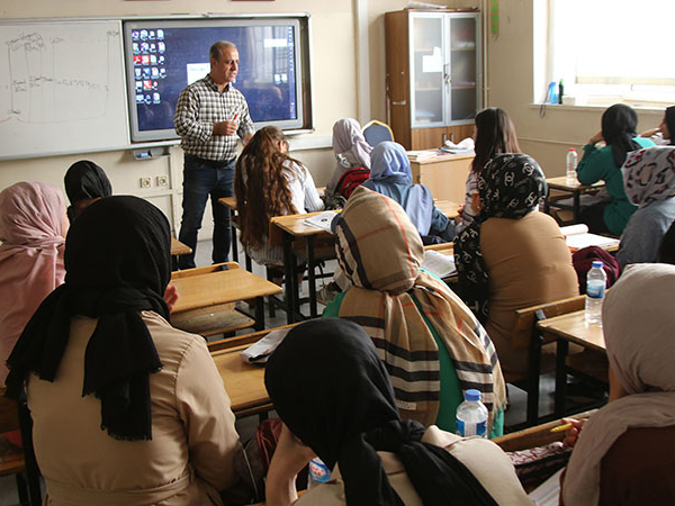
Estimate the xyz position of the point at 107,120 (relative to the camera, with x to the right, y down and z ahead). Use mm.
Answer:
(-2081, -1196, 6483)

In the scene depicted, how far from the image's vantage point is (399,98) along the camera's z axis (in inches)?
308

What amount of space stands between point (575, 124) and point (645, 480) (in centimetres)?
648

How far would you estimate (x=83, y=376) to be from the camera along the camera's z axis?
1.59m

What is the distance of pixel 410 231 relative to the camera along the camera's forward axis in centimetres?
200

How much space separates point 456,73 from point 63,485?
23.4 feet

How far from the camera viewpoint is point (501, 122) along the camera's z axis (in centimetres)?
431

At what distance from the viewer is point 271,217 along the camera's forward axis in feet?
14.6

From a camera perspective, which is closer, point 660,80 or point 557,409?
point 557,409

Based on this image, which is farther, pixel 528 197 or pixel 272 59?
pixel 272 59

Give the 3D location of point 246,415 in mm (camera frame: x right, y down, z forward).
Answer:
(-268, 481, 2137)

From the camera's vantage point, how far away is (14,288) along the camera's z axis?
113 inches

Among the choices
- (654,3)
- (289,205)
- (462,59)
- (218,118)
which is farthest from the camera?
(462,59)

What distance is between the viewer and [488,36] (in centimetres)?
808

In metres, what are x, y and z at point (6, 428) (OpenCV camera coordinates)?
(-1.11, 0.59, 2.38)

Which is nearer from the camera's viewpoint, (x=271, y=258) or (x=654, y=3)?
(x=271, y=258)

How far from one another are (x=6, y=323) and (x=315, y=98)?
5.24m

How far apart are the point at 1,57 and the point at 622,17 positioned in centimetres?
569

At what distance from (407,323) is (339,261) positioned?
29 centimetres

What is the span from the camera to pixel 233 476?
176 cm

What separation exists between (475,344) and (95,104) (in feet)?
17.3

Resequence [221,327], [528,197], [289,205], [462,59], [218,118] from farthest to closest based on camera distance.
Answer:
[462,59] > [218,118] > [289,205] > [221,327] > [528,197]

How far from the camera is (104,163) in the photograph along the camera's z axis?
21.7 feet
